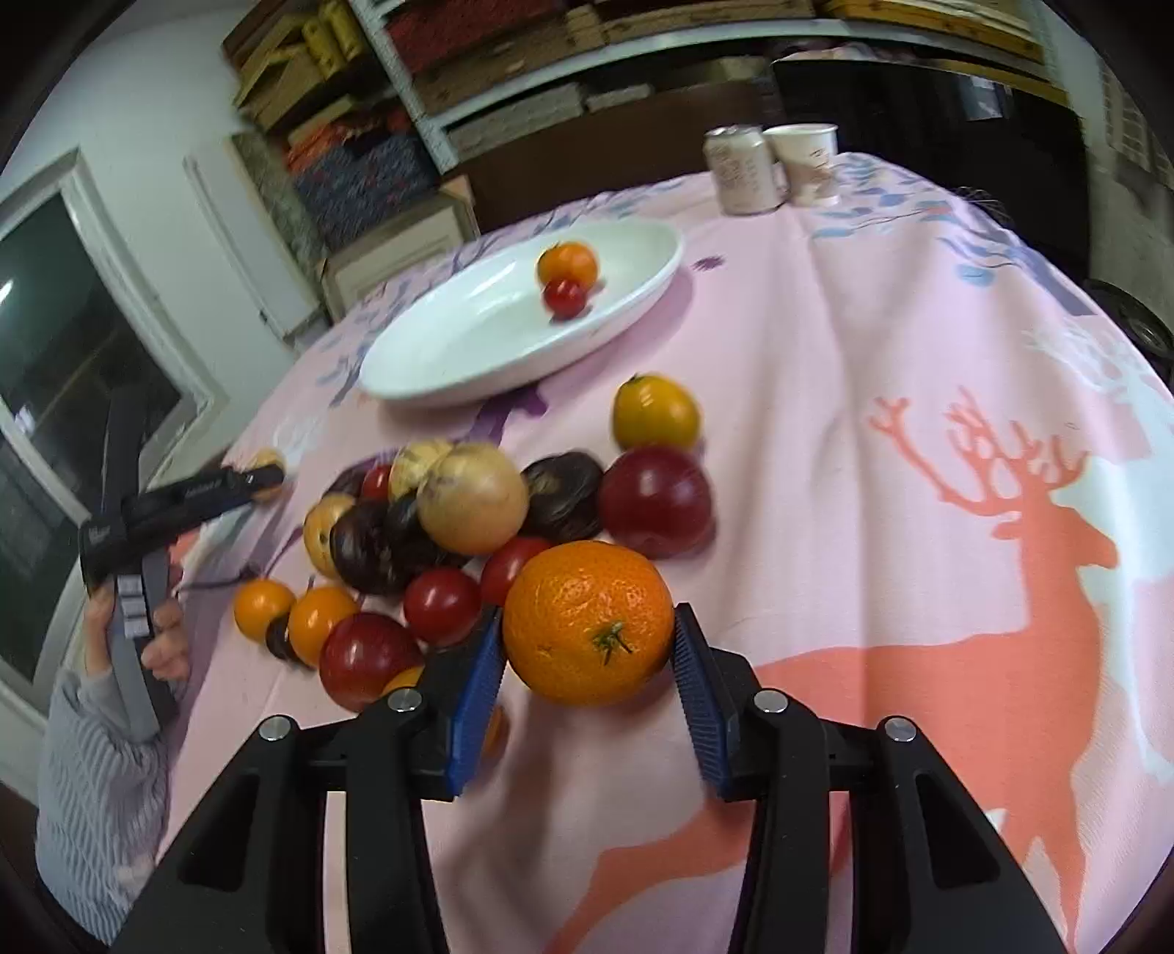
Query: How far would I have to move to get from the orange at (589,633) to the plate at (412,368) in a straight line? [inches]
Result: 11.6 inches.
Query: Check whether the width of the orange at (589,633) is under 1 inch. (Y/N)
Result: N.
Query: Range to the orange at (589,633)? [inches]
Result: 4.0 inches.
